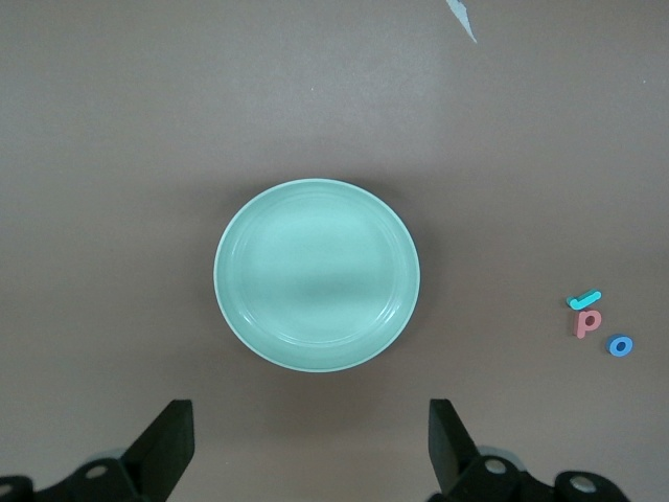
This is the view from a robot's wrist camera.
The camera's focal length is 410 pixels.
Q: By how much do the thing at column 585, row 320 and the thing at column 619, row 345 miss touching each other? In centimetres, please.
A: 2.4 cm
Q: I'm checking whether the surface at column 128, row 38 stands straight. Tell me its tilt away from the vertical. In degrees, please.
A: 90 deg
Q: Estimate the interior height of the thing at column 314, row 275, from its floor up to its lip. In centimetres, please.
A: 2.1 cm
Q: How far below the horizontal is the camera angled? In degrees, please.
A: 74 deg
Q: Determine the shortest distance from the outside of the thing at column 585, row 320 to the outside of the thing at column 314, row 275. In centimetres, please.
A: 18.0 cm
